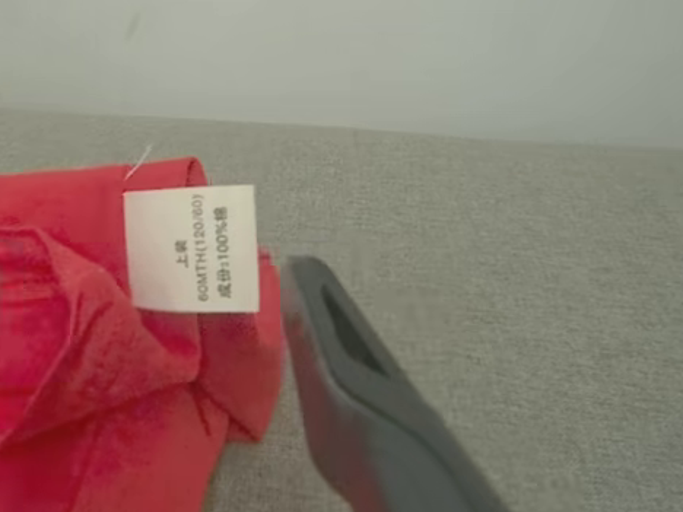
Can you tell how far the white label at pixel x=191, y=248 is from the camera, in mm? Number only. 156
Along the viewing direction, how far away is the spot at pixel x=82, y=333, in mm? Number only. 145
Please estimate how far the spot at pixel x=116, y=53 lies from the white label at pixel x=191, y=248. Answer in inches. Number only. 15.8
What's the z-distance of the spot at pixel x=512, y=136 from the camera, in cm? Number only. 55.1
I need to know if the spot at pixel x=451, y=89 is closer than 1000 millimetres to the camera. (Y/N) Y
